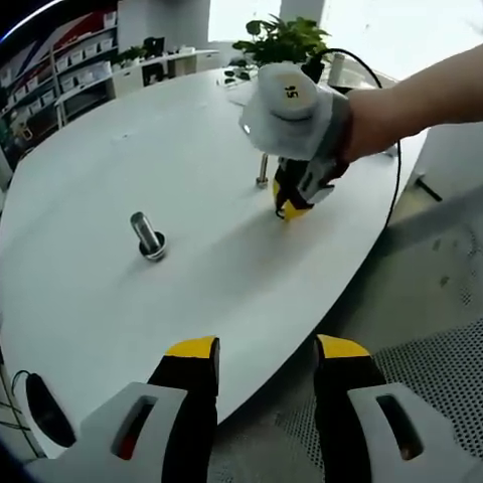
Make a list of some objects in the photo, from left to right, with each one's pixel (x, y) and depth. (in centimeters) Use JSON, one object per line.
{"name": "silver metal bolt", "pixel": [152, 246], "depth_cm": 22.6}
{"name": "silver metal bolt", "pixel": [262, 181], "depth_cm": 32.4}

